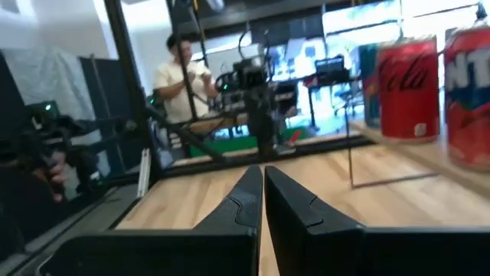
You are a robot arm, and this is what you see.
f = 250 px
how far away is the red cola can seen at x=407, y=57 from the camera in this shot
Approx. 28.4 centimeters.
